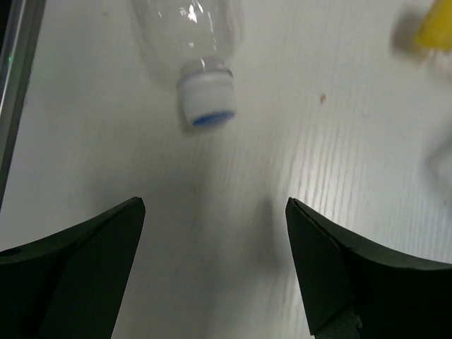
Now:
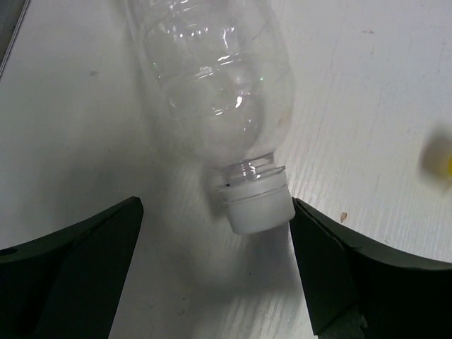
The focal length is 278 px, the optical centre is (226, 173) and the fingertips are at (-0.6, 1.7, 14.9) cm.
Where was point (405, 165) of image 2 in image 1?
[376, 45]
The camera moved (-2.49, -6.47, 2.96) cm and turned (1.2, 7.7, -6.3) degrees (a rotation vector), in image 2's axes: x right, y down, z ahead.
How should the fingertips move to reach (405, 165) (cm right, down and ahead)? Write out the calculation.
In image 1: (376, 45)
Lens distortion: small
Corrected for the turn = (376, 45) rotated by (-1.2, -7.7, 6.3) degrees = (341, 74)
Disparity in y = 74 − 165 = -91 px
Pixels from centre = 74 − 173 = -99 px
Depth = (focal length × move down − pixels from centre × move ahead) ÷ disparity = (278 × (-6.47) − (-99) × 2.96) ÷ (-91) = (-1798.66 − (-293.04)) ÷ (-91) = -1505.62 ÷ (-91) = 16.5 cm
Right of the camera = (x − centre x) × depth ÷ focal length = (405 − 226) × 16.5 ÷ 278 = 10.6 cm
Down from the camera = (y − centre y) × depth ÷ focal length = (165 − 173) × 16.5 ÷ 278 = -0.5 cm
Offset = (right, down, depth) − fingertips = (10.6, -0.5, 16.5) − (-0.6, 1.7, 14.9) = (11.2, -2.2, 1.6) cm
Would the fingertips close on that exact spot? no
